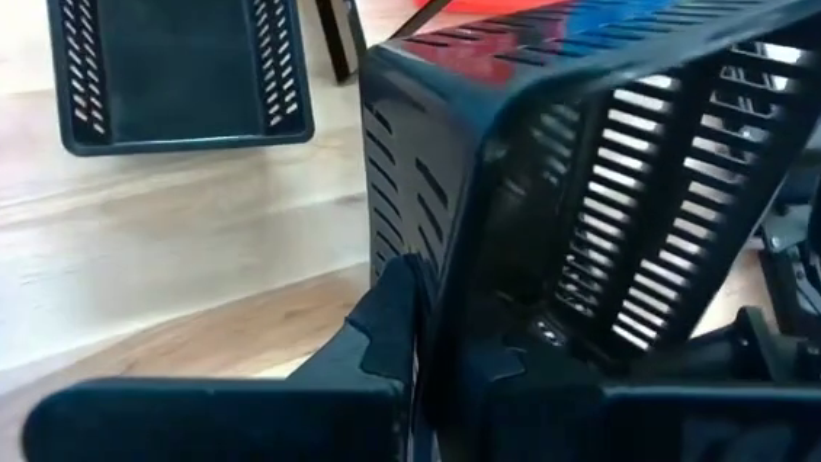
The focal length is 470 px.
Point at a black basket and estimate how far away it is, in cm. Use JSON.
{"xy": [179, 50], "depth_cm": 27.8}
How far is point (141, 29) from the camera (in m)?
0.27
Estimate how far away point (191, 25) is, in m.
0.28
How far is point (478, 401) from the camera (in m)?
0.06
